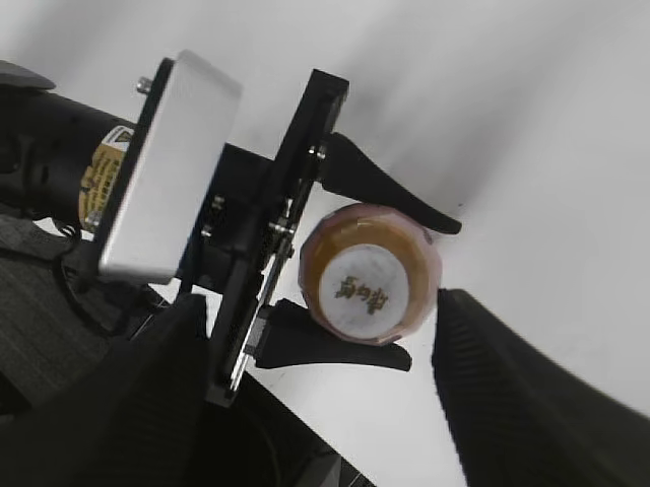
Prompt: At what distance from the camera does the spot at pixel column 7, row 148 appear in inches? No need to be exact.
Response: Roughly 8in.

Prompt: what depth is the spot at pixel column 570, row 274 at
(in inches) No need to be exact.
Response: The spot at pixel column 570, row 274 sits about 14in away.

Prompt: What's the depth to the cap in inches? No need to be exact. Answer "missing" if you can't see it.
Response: It's roughly 6in from the lens.

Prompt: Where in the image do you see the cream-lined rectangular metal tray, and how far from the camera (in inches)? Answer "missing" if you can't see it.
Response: missing

